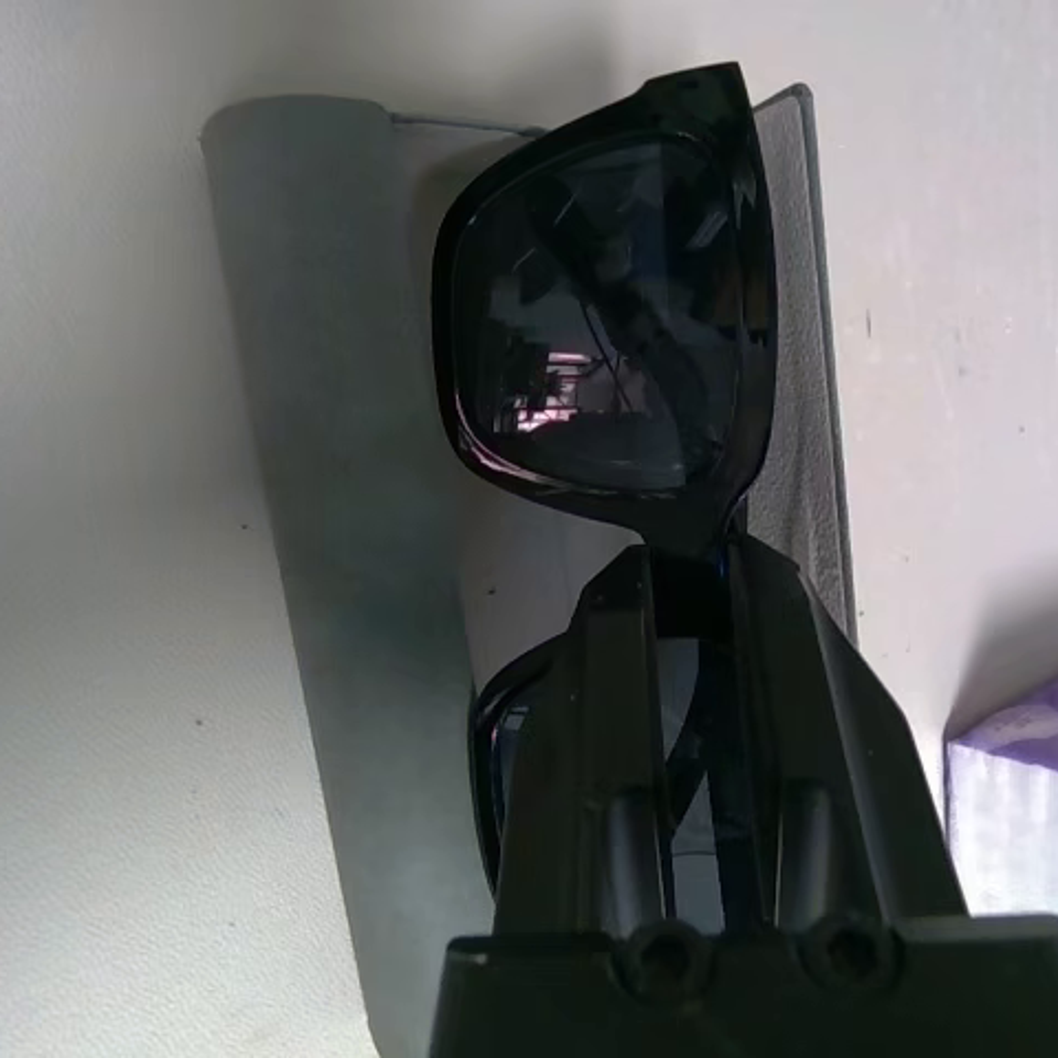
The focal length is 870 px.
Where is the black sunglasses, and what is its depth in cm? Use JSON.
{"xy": [600, 329], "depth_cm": 12.0}
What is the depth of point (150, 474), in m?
0.128
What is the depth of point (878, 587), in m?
0.237
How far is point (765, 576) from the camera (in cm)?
11.5
